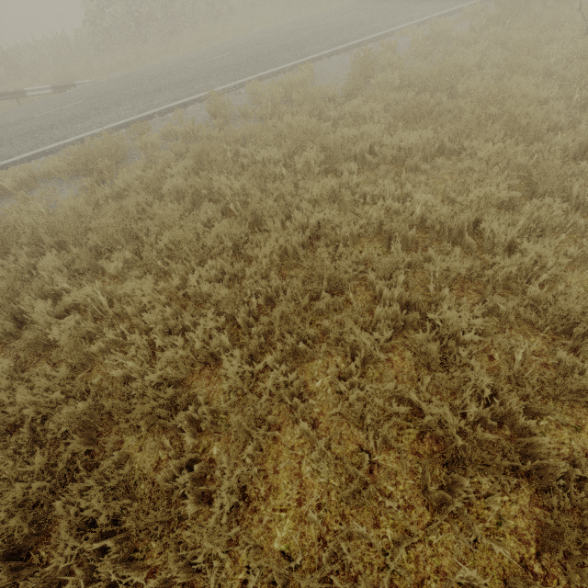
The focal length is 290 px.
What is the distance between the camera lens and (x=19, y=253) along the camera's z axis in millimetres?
4770

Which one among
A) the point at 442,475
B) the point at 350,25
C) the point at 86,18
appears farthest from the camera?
the point at 86,18

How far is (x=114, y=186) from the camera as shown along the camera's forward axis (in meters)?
6.08

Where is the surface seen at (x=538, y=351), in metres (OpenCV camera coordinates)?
(2.39, 0.56, 2.87)

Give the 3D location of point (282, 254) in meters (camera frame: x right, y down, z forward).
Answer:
(-0.17, -0.56, 4.24)

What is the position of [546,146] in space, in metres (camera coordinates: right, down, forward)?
(3.97, -2.32, 4.63)

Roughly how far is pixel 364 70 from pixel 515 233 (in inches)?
268

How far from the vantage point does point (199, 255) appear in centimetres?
423

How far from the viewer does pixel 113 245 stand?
468 centimetres

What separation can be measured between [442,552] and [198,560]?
1.71 metres

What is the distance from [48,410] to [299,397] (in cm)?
251

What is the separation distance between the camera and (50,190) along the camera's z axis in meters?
6.86

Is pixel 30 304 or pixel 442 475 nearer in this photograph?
pixel 442 475

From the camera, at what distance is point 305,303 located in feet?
10.4

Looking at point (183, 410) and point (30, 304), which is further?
point (30, 304)

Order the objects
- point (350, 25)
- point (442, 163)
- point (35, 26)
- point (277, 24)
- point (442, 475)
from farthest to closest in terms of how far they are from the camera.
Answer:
point (35, 26), point (277, 24), point (350, 25), point (442, 163), point (442, 475)

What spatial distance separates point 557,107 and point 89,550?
28.4 ft

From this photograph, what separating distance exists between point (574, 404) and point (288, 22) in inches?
738

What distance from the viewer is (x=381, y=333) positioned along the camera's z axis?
2.83m

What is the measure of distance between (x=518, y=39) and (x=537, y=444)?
9.68m

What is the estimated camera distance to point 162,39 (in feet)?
53.8

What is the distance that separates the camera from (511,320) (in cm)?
281

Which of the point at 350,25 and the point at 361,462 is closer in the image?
the point at 361,462
